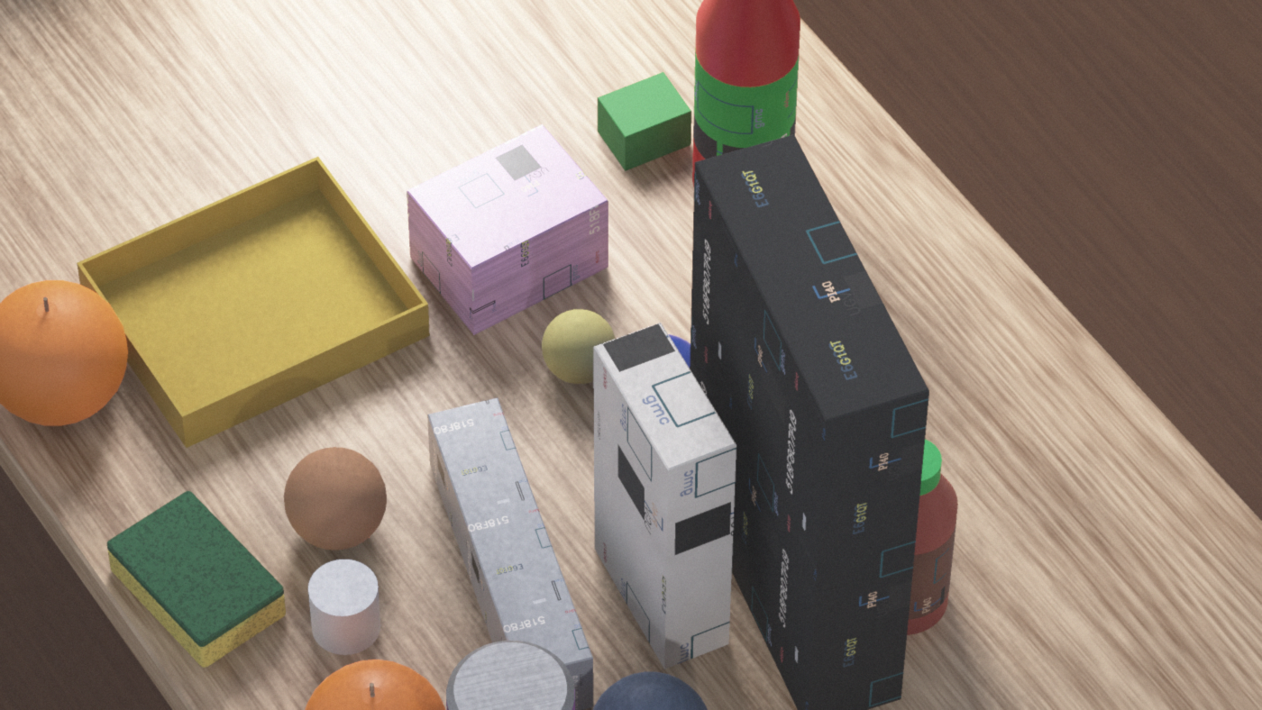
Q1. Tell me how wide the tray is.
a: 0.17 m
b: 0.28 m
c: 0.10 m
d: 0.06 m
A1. a

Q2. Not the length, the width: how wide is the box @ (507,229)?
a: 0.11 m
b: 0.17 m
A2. a

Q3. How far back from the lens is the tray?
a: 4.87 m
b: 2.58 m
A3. b

